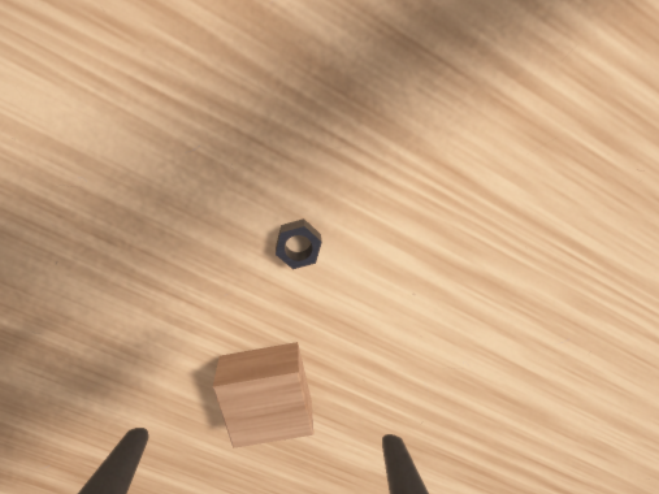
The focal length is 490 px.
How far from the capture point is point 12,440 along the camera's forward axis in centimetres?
26.6

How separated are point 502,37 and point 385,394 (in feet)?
0.607

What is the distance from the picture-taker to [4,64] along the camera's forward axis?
0.190m

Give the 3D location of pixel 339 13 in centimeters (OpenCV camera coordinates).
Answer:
(0.4, -9.2, 19.3)

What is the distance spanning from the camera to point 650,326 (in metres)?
0.265

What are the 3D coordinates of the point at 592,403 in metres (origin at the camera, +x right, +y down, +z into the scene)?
(0.149, 0.089, 0.284)

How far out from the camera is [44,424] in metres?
0.263

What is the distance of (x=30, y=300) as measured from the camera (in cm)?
23.2

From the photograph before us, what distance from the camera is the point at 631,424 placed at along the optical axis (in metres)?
0.293

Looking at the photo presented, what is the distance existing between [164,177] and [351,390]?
0.150 metres

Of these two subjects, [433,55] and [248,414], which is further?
[248,414]

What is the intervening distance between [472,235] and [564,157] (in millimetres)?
52

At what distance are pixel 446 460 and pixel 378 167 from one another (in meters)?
0.187

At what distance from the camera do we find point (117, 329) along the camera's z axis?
0.242 m

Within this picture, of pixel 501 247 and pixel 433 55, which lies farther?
pixel 501 247

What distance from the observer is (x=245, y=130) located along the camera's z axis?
0.208 meters
